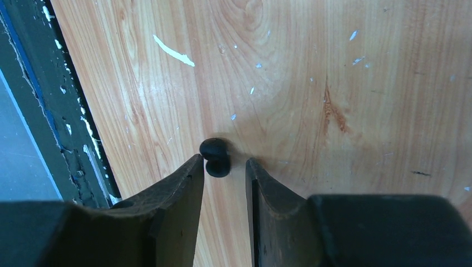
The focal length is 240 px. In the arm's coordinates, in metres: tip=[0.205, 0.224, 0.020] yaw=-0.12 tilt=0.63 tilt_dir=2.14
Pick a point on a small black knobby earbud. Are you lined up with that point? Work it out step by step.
Small black knobby earbud: pixel (214, 147)
Where the gripper would land, going straight down: (228, 156)
Error right in the image ≈ -0.009 m
Error up in the image ≈ 0.006 m
Image right, in the arm's axes = (cos(yaw), sin(yaw)) = (cos(-0.12), sin(-0.12)) = (0.993, -0.120)
Image up, in the arm's axes = (-sin(yaw), cos(yaw)) = (0.120, 0.993)
Move = error right · image right + error up · image up = -0.009 · (0.993, -0.120) + 0.006 · (0.120, 0.993) = (-0.008, 0.007) m
Target = tip + move = (0.205, 0.224) + (-0.008, 0.007) = (0.197, 0.231) m
Length of the move = √((-0.008)² + 0.007²) = 0.011 m
Lined up (within 0.02 m)? 0.011 < 0.02, so yes
